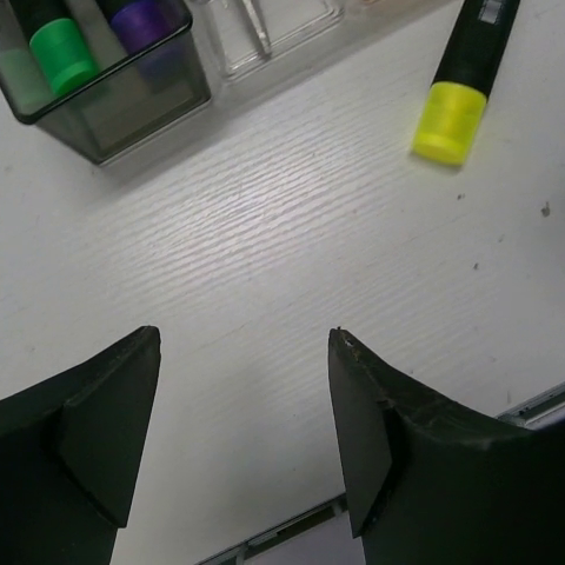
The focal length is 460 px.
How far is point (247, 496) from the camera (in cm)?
22.3
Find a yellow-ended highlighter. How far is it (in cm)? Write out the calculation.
Location: (467, 71)
Opposite edges: (439, 68), (491, 85)
Size in the image = √((491 - 439)² + (85 - 68)²) = 55 px
Real size ≈ 2.6 cm
Distance from the camera = focal length · real size / size in the image = 460 · 2.6 / 55 = 21.7 cm
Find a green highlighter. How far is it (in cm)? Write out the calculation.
Location: (59, 47)
Opposite edges: (32, 50), (77, 27)
Size in the image = √((77 - 32)² + (50 - 27)²) = 51 px
Real size ≈ 2.6 cm
Distance from the camera = focal length · real size / size in the image = 460 · 2.6 / 51 = 23.5 cm
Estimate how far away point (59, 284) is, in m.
0.239
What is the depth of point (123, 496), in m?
0.112
